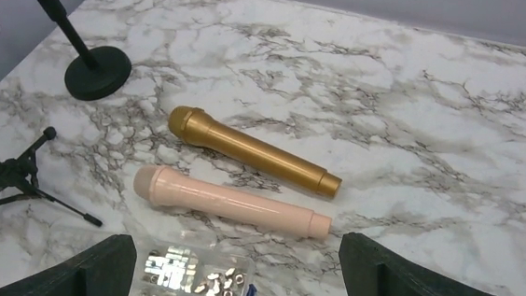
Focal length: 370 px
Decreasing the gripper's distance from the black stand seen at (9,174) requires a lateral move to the left.
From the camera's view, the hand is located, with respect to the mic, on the right.
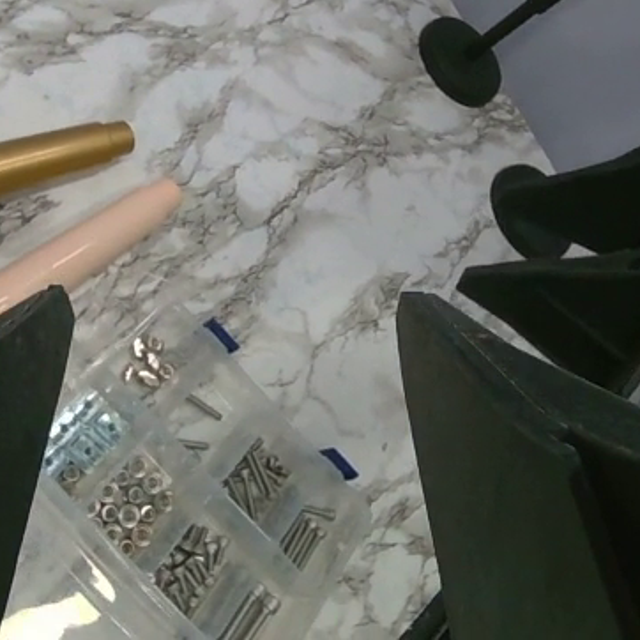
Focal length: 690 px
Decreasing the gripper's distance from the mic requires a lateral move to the left.
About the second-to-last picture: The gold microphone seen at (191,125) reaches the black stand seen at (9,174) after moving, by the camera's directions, 21.5 cm left, 6.1 cm down and 2.1 cm back.
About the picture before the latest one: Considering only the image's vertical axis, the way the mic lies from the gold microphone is down.
